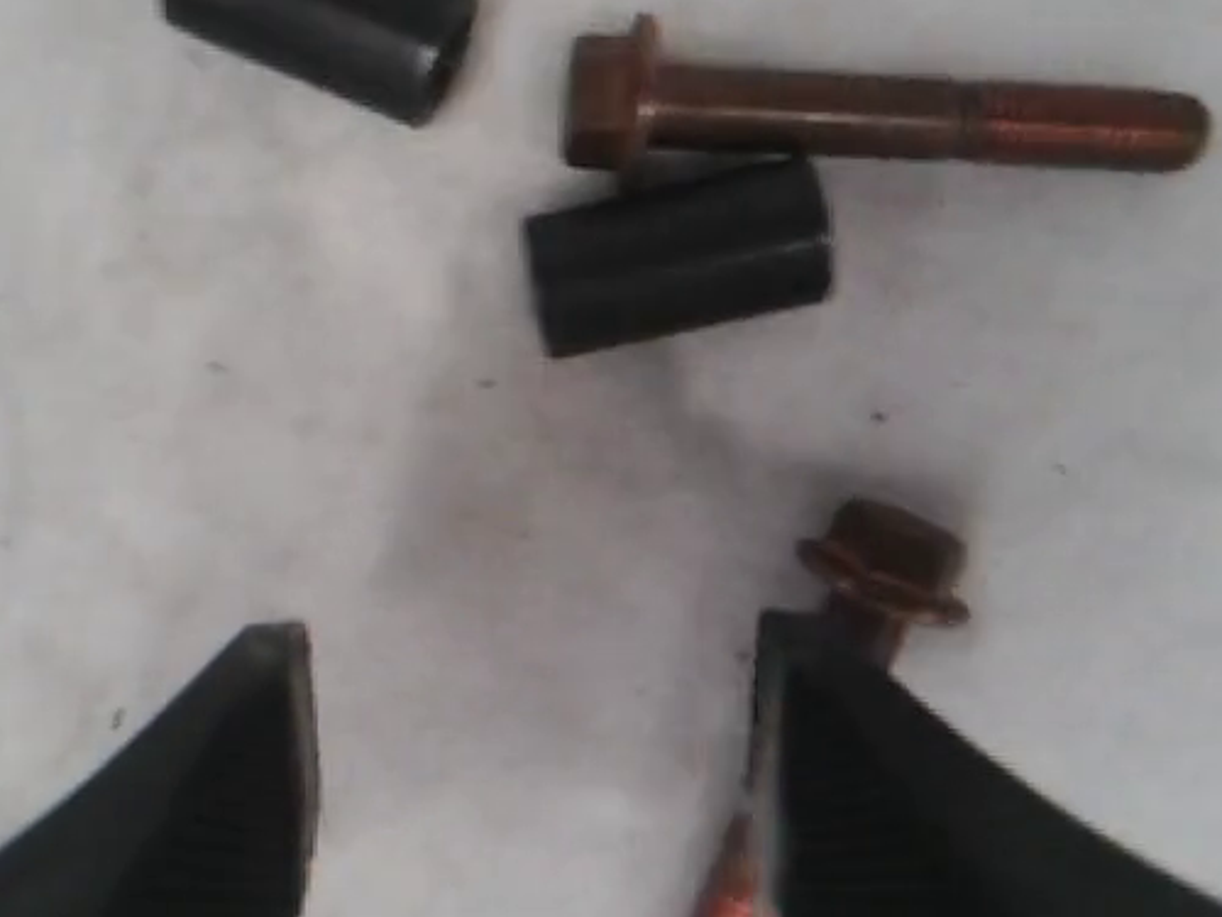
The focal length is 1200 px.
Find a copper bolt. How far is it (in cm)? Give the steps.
Location: (883, 111)
Opposite edges: (568, 93), (1191, 96)
Apparent size = √((1191 - 568)² + (96 - 93)²) = 623 px
Physical size ≈ 7.2 cm
Distance = focal length × physical size / apparent size = 1200 × 7.2 / 623 = 13.9 cm
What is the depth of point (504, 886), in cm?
15.1
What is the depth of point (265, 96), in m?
0.148
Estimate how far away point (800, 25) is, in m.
0.146
